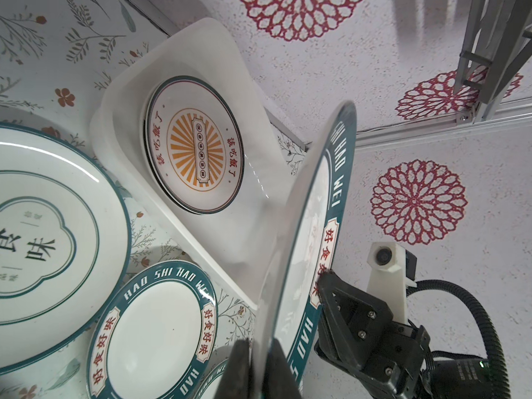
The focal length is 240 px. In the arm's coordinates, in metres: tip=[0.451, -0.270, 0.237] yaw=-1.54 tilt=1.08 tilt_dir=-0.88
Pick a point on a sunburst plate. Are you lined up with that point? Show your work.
Sunburst plate: at (193, 146)
Spot straight below the gripper: (55, 289)
Gap right in the picture ≈ 0.141 m
Gap up in the picture ≈ 0.165 m
Picture right, in the arm's axes = (cos(yaw), sin(yaw)) = (cos(-1.54), sin(-1.54)) = (0.031, -1.000)
Picture up, in the arm's axes = (-sin(yaw), cos(yaw)) = (1.000, 0.031)
Move = gap right * picture right + gap up * picture up = 0.141 * (0.031, -1.000) + 0.165 * (1.000, 0.031) = (0.169, -0.136) m
New position = tip + move = (0.451, -0.270) + (0.169, -0.136) = (0.620, -0.406) m
Distance to move = sqrt(0.169^2 + (-0.136)^2) = 0.217 m
Lined up (within 0.02 m)? 0.217 >= 0.02, so no
